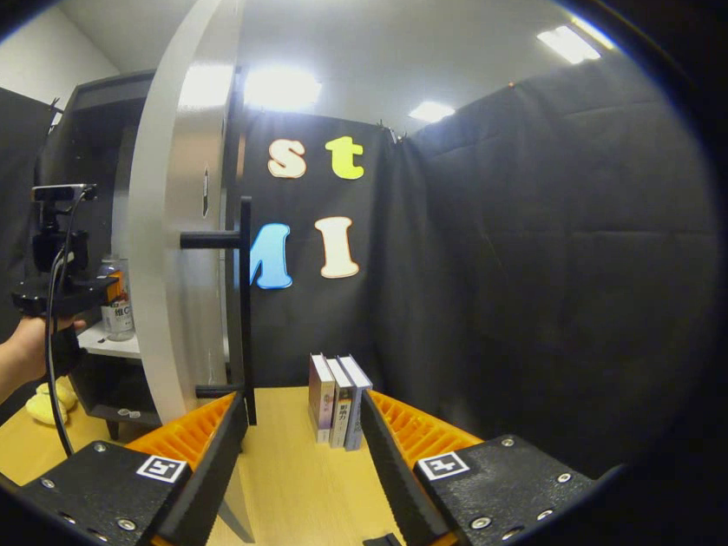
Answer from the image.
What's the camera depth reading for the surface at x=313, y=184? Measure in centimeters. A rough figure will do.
110 cm
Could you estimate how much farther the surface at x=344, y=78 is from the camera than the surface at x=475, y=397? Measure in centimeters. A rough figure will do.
45 cm
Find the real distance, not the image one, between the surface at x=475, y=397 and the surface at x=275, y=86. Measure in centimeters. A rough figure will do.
179 cm
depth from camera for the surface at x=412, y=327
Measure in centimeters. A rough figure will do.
103 cm
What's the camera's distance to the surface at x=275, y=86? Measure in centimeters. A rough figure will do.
109 cm
